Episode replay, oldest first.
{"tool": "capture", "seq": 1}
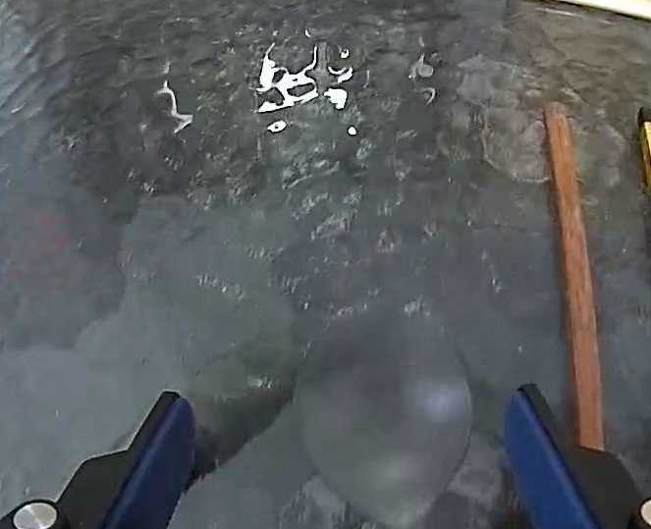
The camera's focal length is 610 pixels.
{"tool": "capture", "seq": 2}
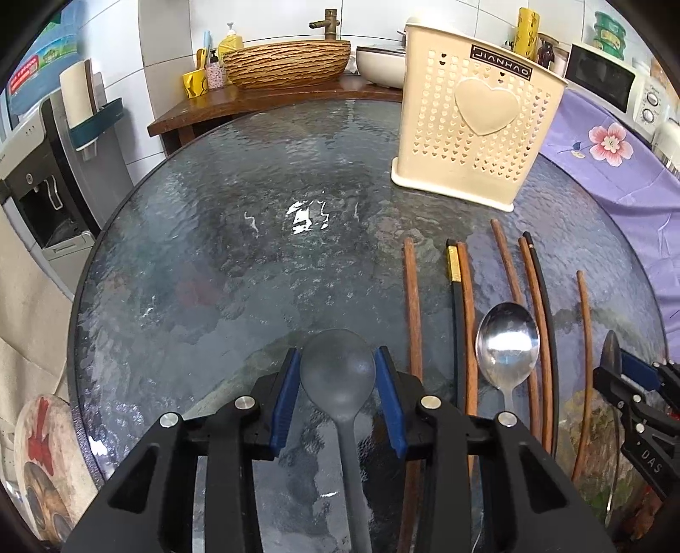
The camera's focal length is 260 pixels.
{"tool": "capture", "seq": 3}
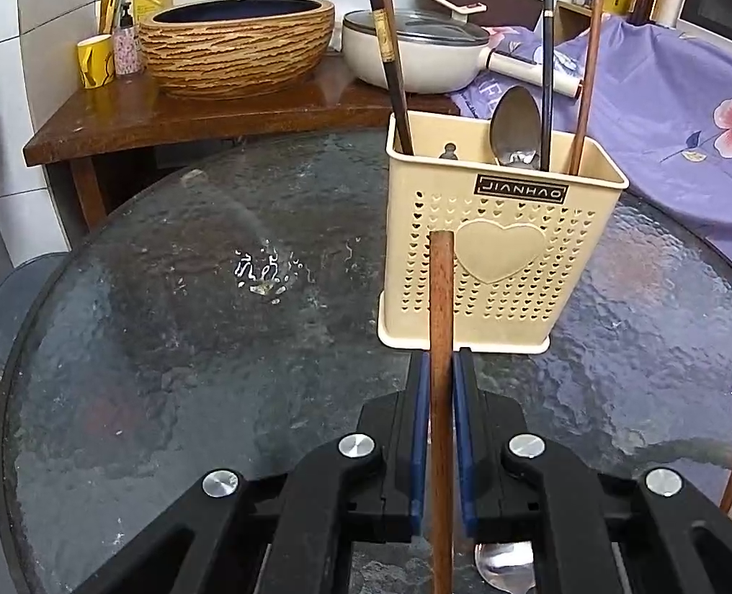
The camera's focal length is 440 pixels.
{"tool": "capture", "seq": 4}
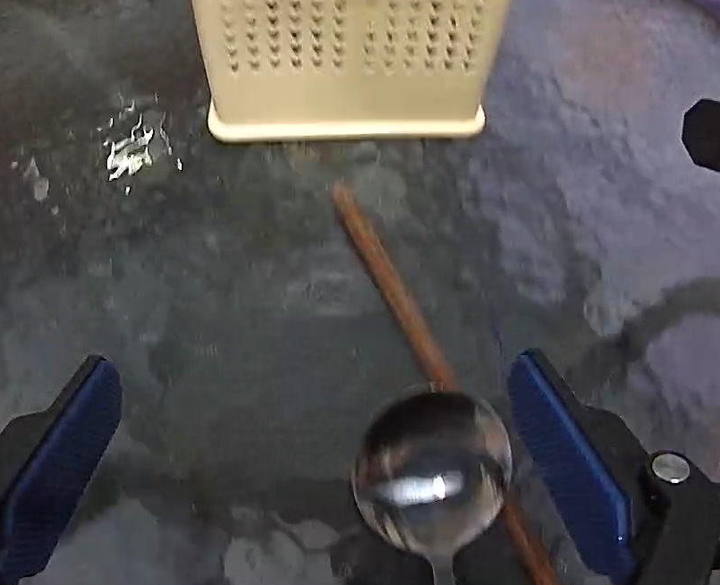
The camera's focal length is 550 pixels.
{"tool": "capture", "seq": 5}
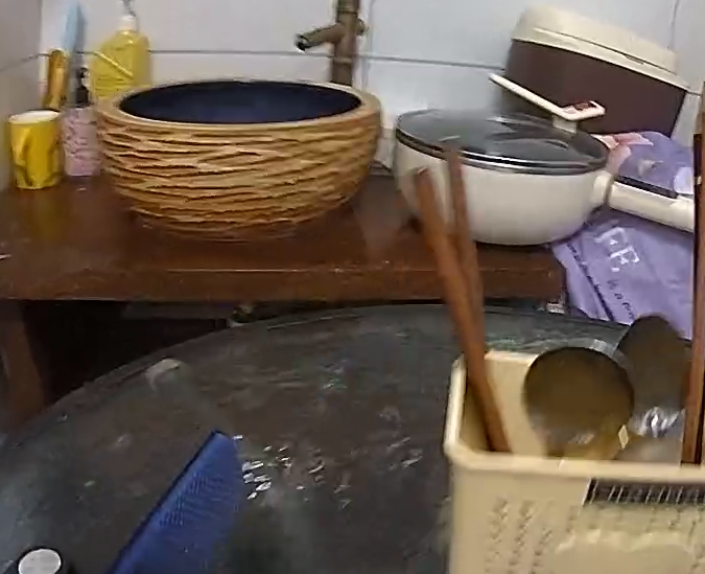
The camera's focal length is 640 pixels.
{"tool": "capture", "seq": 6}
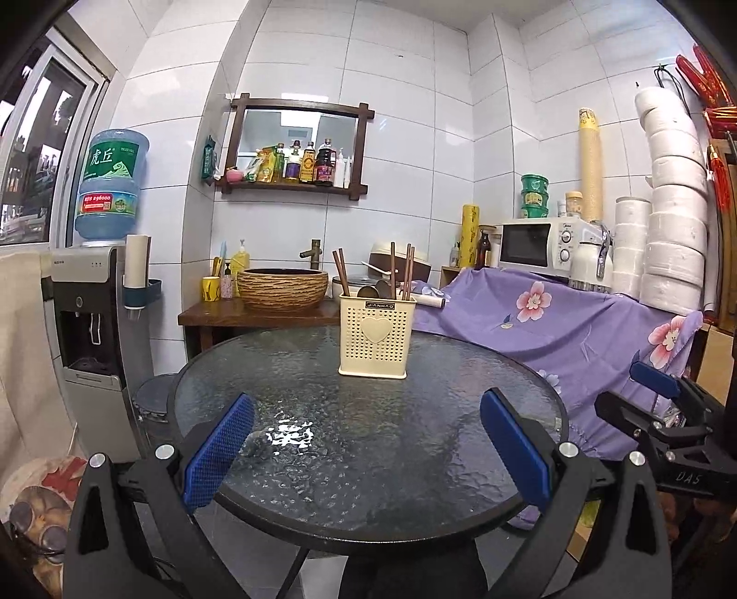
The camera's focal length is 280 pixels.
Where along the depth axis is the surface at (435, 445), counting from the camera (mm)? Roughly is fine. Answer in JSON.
{"answer_mm": 338}
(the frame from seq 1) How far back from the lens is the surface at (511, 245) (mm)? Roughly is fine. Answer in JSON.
{"answer_mm": 153}
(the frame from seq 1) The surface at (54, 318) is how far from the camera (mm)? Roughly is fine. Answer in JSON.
{"answer_mm": 147}
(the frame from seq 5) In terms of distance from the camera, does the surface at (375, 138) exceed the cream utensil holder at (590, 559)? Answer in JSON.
{"answer": true}
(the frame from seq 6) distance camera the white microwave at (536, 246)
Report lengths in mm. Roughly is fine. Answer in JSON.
{"answer_mm": 1037}
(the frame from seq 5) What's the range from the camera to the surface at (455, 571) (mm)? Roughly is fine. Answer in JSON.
{"answer_mm": 237}
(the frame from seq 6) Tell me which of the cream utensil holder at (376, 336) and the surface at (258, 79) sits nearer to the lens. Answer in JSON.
{"answer": "cream utensil holder at (376, 336)"}
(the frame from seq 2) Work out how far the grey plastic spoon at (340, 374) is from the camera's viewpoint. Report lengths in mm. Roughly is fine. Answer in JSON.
{"answer_mm": 118}
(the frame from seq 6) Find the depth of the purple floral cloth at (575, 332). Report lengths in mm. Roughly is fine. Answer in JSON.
{"answer_mm": 710}
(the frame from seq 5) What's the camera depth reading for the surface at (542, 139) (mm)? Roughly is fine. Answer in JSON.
{"answer_mm": 778}
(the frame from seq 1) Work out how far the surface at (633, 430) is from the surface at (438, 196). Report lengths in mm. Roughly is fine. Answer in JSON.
{"answer_mm": 81}
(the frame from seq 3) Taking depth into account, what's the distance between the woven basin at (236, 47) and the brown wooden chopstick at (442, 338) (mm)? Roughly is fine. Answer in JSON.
{"answer_mm": 655}
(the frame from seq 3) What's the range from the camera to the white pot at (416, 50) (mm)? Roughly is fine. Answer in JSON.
{"answer_mm": 646}
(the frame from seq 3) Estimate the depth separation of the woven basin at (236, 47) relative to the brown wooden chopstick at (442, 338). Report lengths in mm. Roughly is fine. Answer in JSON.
{"answer_mm": 468}
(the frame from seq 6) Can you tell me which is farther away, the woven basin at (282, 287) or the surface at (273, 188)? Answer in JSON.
{"answer": "surface at (273, 188)"}
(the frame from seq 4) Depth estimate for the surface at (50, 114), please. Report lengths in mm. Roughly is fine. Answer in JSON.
{"answer_mm": 253}
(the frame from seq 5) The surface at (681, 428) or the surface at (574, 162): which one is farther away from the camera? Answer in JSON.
{"answer": "surface at (574, 162)"}
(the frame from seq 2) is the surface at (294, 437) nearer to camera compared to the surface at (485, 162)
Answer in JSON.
{"answer": true}
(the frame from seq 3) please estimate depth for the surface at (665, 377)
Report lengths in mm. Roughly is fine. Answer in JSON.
{"answer_mm": 304}
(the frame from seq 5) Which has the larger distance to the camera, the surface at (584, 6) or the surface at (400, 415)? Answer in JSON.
{"answer": "surface at (584, 6)"}
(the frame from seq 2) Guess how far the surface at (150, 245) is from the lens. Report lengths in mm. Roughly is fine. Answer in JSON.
{"answer_mm": 184}
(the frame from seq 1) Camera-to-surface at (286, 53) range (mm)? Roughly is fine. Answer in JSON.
{"answer_mm": 207}
